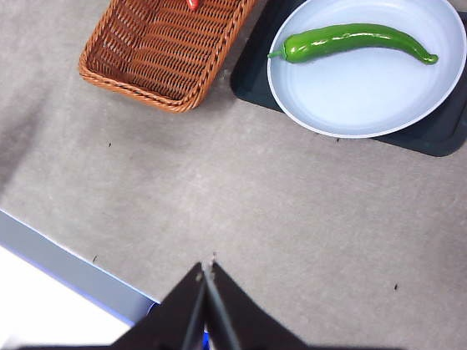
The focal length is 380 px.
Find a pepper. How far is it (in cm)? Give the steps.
Position in the image: (313, 43)
Edges: (284, 42), (419, 44)
Span in the image = √((419 − 284)² + (44 − 42)²) = 135 px
True span ≈ 14.0 cm
Distance from the camera = focal length × true span / span in the image = 380 × 14.0 / 135 = 39.4 cm
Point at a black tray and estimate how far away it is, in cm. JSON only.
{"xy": [439, 134], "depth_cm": 38.2}
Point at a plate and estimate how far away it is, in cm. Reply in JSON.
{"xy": [368, 92], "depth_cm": 41.7}
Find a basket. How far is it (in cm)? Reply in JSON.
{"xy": [158, 52], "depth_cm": 52.1}
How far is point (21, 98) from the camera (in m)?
0.606
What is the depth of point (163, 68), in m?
0.511
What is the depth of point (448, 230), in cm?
36.1
